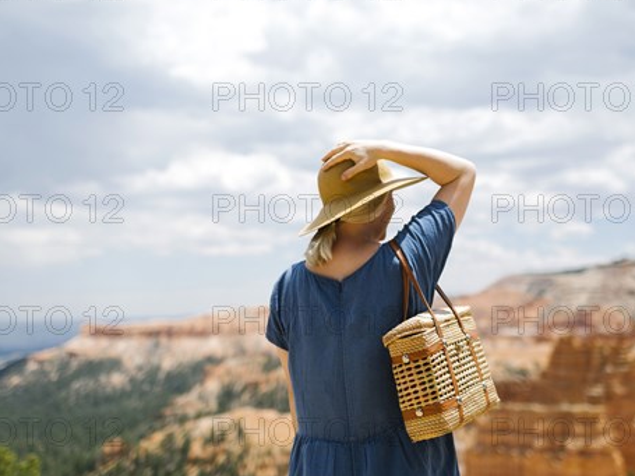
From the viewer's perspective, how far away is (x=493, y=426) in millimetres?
18055

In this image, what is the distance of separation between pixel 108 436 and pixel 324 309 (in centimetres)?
3525

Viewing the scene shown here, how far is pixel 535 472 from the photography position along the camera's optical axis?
56.3 feet

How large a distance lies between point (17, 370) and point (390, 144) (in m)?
50.1

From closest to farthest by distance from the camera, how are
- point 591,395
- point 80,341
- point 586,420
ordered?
1. point 586,420
2. point 591,395
3. point 80,341

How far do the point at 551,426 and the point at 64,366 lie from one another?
42.3m

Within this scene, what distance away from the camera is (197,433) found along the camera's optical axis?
111 ft

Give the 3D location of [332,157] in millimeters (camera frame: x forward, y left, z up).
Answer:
(1820, -38, 199)

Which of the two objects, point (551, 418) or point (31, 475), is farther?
point (551, 418)

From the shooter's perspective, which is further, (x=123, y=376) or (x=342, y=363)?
(x=123, y=376)

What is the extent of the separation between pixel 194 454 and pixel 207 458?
0.65 m

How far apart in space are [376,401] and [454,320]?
0.88 ft

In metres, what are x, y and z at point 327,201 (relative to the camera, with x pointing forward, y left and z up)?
(1.88, -0.03, 0.09)

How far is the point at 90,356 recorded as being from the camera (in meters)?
55.6

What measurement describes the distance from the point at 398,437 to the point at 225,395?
43.7 meters

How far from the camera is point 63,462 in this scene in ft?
93.9

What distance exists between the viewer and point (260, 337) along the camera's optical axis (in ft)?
196

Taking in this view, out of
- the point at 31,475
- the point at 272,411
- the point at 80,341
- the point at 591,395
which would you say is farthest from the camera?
the point at 80,341

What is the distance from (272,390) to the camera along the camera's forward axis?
43200 millimetres

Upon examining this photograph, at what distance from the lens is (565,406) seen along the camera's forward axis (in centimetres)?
1841

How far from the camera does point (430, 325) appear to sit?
1.66 metres

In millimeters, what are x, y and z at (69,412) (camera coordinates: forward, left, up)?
(38822, 12901, -9078)
